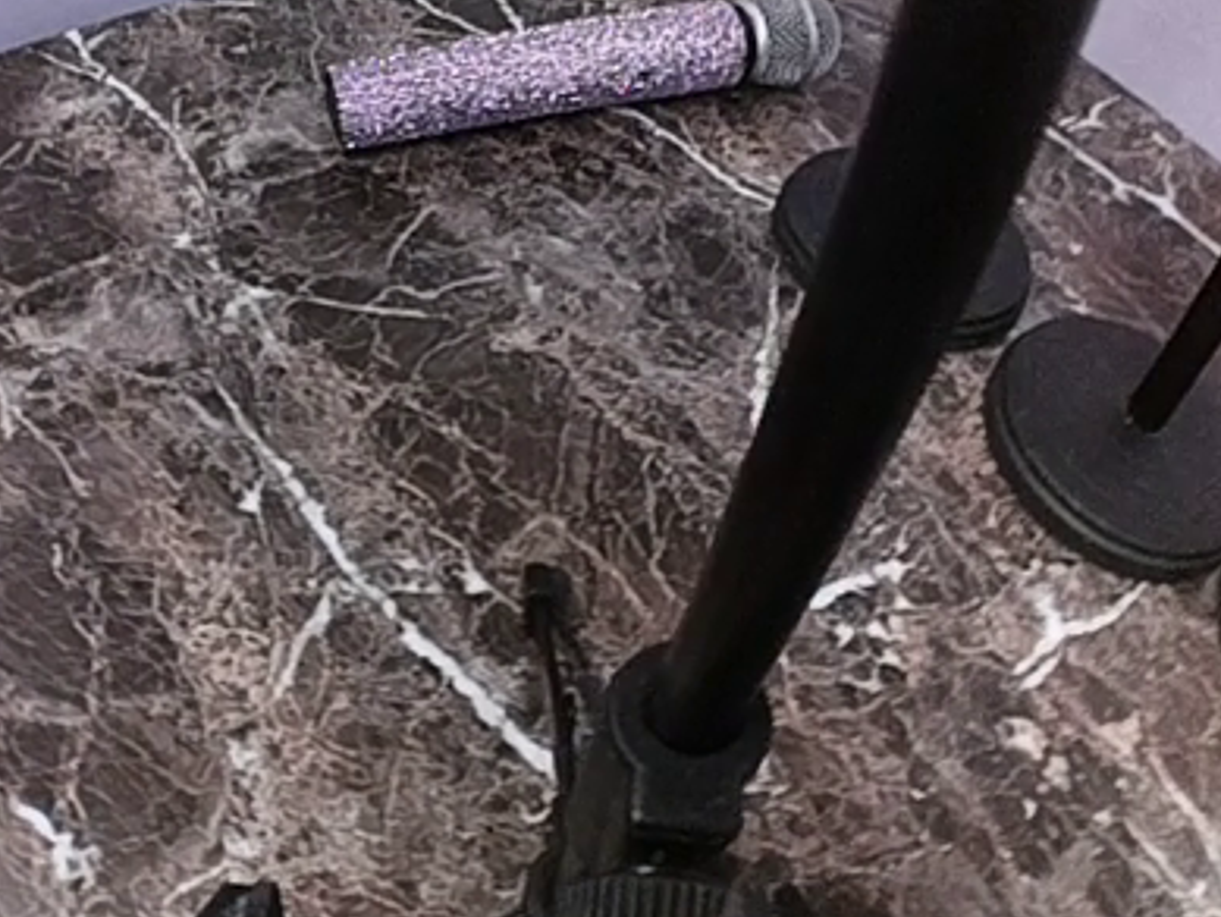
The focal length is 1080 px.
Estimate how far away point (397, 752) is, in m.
0.27
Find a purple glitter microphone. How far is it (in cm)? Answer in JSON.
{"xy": [770, 39], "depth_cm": 45.3}
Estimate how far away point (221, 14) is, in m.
0.50
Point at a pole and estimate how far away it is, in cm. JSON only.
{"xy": [974, 133], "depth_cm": 5.3}
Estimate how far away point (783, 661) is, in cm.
29.1
